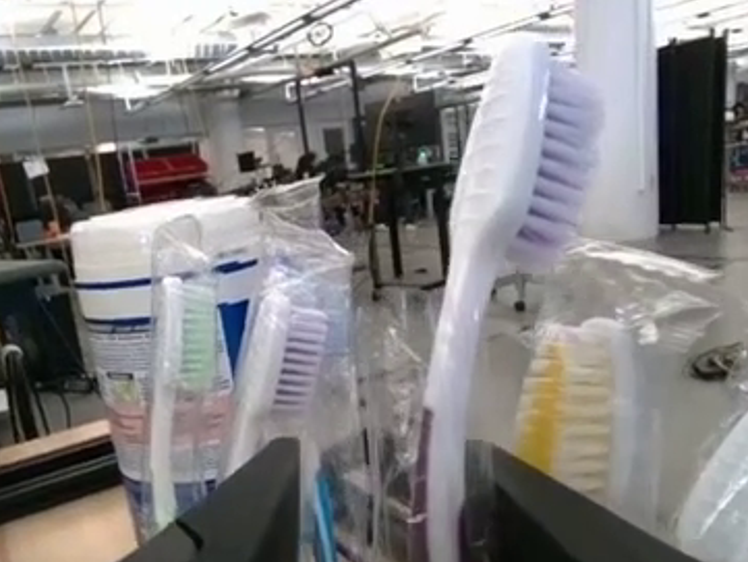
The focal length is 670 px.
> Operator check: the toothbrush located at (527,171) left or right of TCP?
Right.
